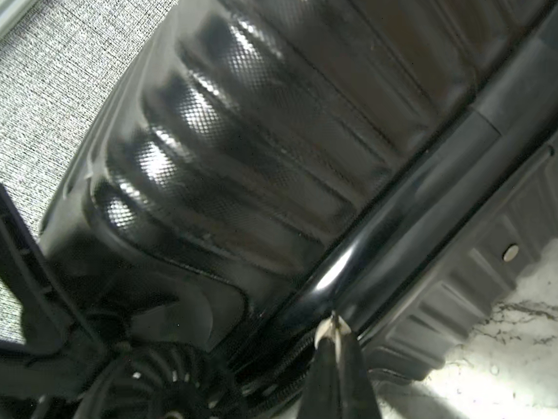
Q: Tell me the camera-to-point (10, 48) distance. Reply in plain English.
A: Point (10, 48) sits about 62.1 cm away.
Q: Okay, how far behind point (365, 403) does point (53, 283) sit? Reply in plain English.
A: Just about 5.7 cm.
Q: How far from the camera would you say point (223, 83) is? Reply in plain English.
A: I'd estimate 9.2 cm.
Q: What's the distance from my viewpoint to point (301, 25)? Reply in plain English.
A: About 8.1 cm from the camera.
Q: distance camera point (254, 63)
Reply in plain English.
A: The depth is 8.7 cm.
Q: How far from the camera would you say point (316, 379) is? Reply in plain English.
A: Looks like 8.0 cm.
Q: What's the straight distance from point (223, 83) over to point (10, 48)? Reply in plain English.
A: It's about 71.8 cm.
